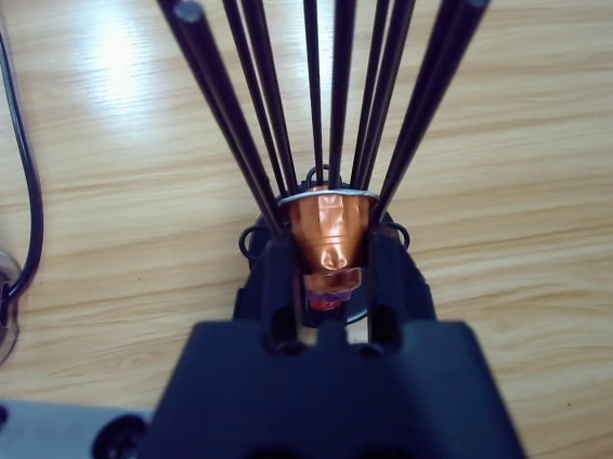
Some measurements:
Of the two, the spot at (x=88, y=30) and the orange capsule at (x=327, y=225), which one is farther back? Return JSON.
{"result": "spot at (x=88, y=30)"}
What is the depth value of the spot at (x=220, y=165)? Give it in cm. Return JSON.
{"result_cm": 26.7}
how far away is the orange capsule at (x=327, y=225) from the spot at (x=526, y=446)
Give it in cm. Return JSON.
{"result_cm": 21.6}
